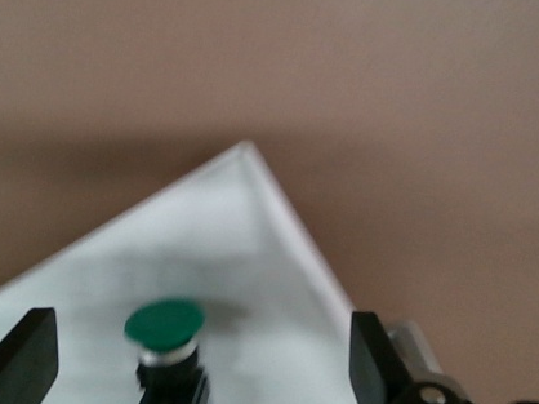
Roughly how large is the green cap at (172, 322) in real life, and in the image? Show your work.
Physical size ~ 3.7 cm
Edge pixels: (129, 337), (203, 313)
Size in the image = sqrt((203 - 129)**2 + (337 - 313)**2) = 78 px
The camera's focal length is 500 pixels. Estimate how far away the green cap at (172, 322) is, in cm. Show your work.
Depth = focal length * physical size / size in the image = 500 * 3.7 / 78 = 23.7 cm
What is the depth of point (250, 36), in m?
0.315
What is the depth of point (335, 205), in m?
0.327
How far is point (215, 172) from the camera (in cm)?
24.6
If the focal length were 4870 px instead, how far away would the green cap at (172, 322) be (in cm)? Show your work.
Depth = focal length * physical size / size in the image = 4870 * 3.7 / 78 = 231.0 cm
